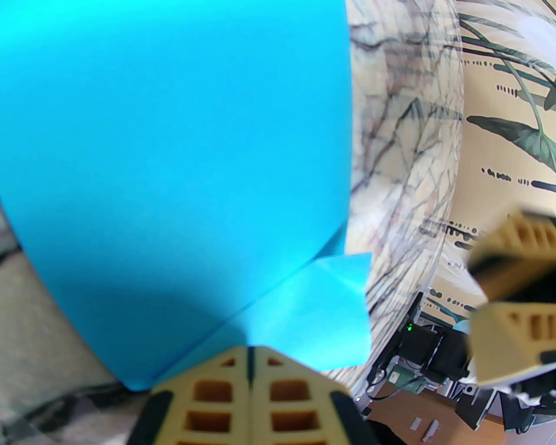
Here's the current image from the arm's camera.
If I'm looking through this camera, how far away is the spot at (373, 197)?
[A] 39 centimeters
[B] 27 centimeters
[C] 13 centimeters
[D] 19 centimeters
C
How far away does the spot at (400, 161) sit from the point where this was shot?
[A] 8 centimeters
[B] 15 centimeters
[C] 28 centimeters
B
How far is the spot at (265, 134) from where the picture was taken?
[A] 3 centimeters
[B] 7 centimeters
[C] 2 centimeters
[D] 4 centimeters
B
